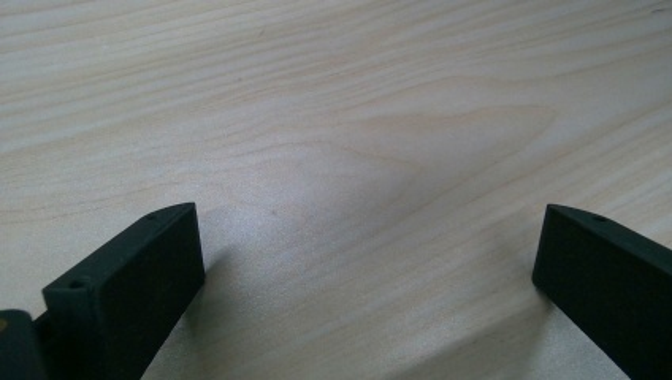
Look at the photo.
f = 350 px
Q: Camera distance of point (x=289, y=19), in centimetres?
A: Approximately 21.7 cm.
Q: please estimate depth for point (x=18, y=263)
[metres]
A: 0.141 m or so.
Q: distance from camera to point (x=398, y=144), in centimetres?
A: 17.2 cm.
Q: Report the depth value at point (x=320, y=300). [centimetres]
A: Its depth is about 13.6 cm.
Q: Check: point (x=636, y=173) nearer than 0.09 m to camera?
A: no
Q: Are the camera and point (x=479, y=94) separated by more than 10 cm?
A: yes
